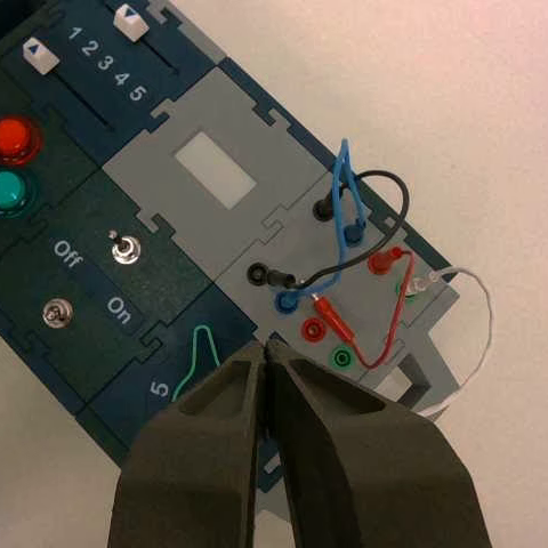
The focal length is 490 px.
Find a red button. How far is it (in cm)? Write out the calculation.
Position in the image: (14, 136)
Endpoints: (15, 117), (15, 164)
Apparent size = 164 - 117 = 47 px
Actual size ≈ 2.8 cm
Distance = focal length · actual size / apparent size = 490 · 2.8 / 47 = 29.2 cm
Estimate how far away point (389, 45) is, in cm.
40.5
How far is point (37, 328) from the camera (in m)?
0.275
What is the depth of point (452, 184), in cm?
38.8
